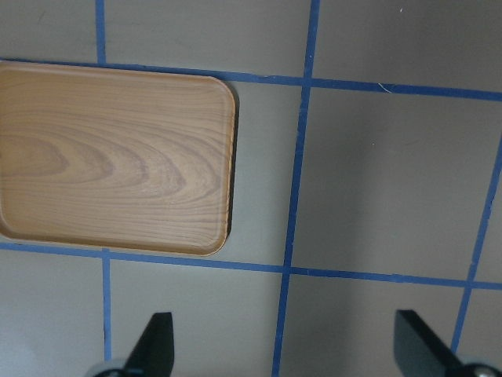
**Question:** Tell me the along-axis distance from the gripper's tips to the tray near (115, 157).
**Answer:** roughly 30.3 centimeters

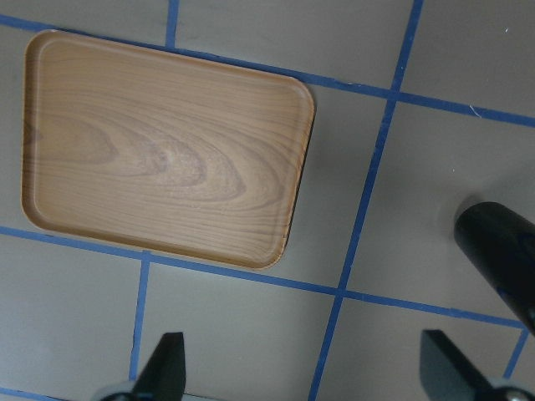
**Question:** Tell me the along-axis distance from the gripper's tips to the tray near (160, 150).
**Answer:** roughly 28.9 centimeters

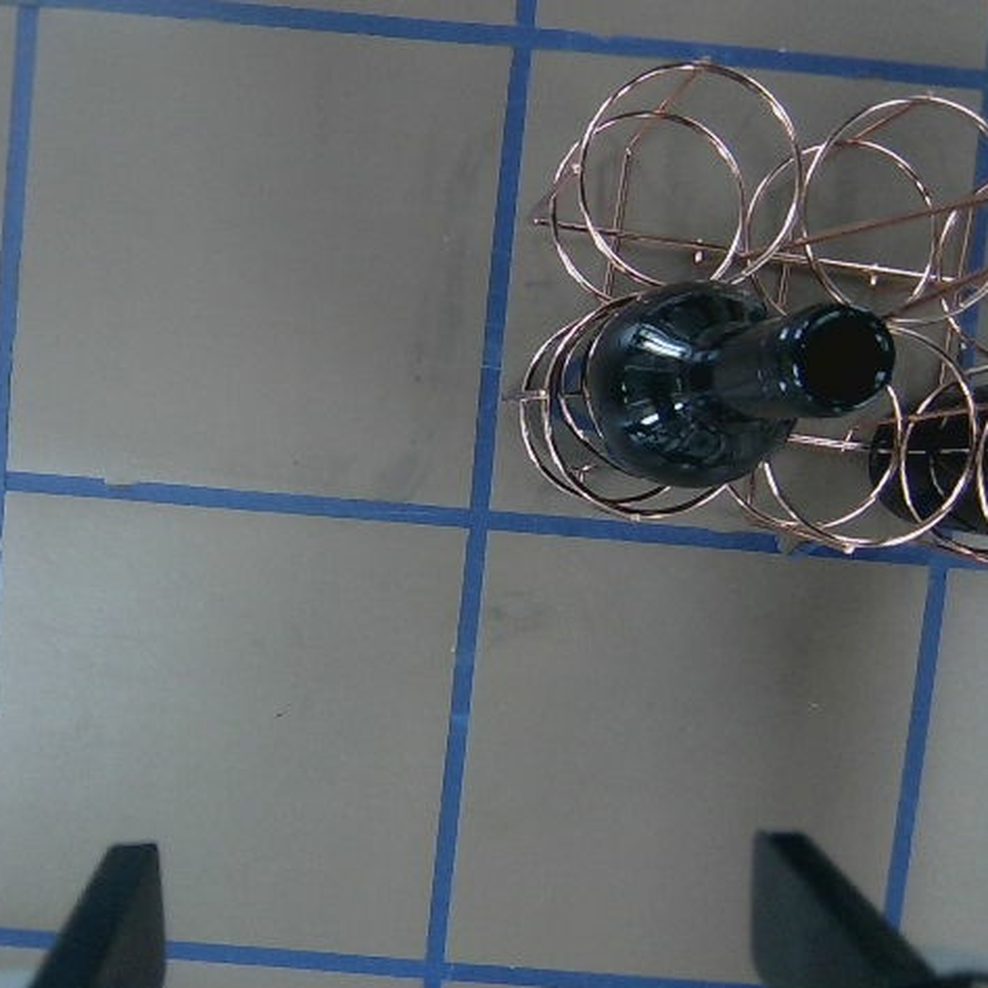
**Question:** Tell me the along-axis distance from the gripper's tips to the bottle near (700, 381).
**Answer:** roughly 15.1 centimeters

